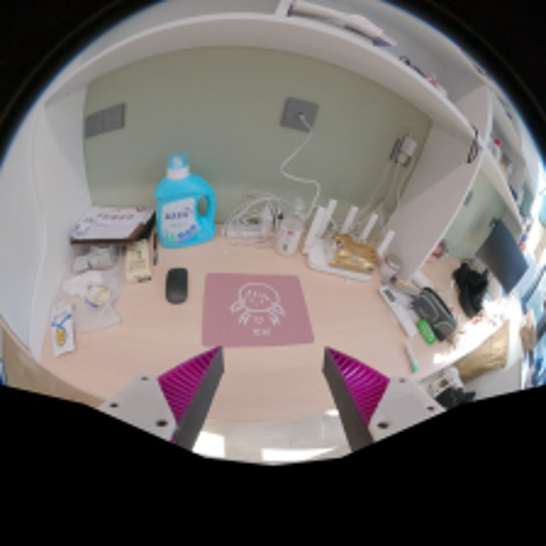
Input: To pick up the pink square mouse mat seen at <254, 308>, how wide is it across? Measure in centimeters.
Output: 25.6 centimeters
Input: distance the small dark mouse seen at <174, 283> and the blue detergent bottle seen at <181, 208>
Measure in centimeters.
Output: 20.0 centimeters
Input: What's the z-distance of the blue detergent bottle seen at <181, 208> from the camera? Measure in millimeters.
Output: 512 millimeters
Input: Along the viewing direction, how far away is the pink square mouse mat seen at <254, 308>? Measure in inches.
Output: 20.4 inches
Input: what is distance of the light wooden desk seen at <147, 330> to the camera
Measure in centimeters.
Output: 41.4 centimeters
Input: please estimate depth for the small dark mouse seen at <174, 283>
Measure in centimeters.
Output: 48.8 centimeters
